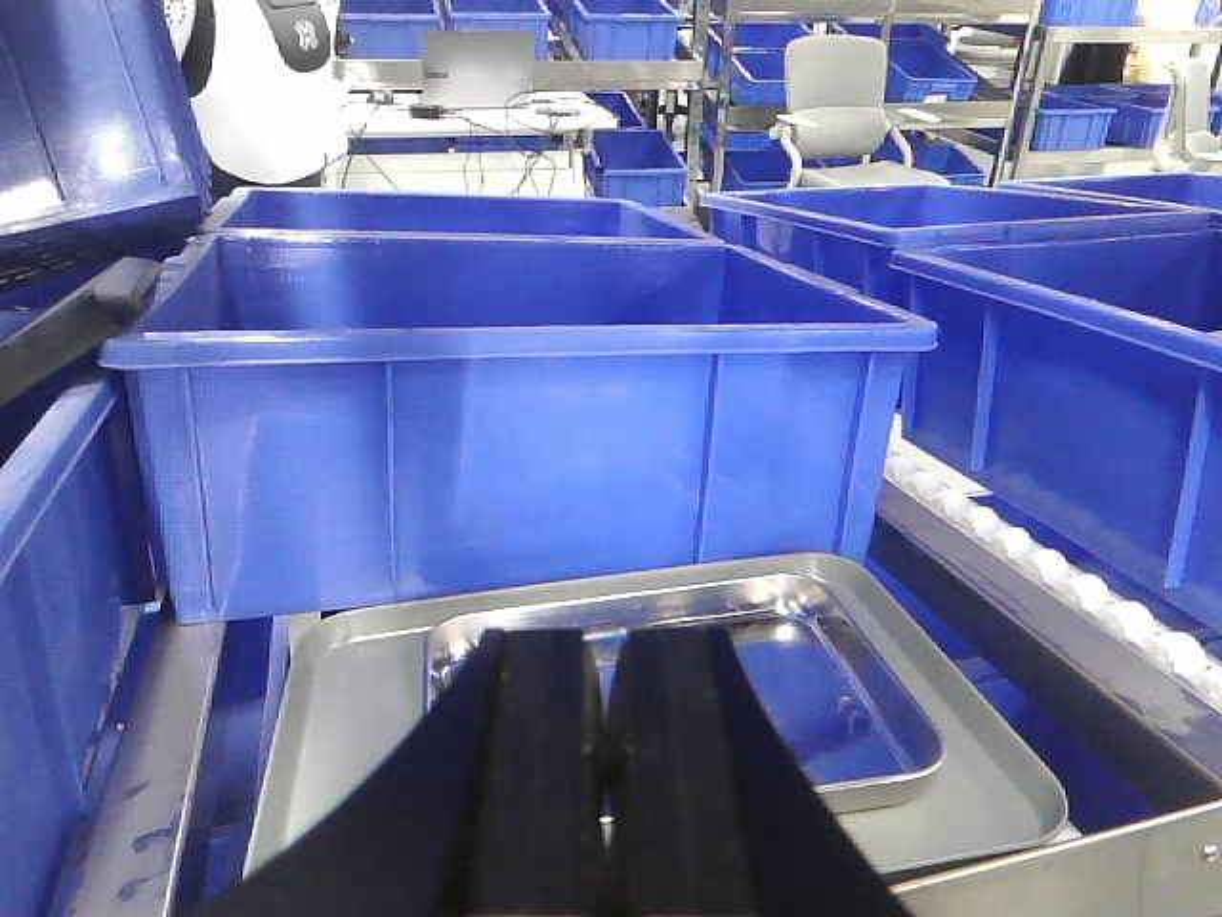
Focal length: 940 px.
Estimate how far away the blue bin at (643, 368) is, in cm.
53.6
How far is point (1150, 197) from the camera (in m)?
1.247
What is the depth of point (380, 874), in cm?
7.2
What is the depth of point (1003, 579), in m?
0.580
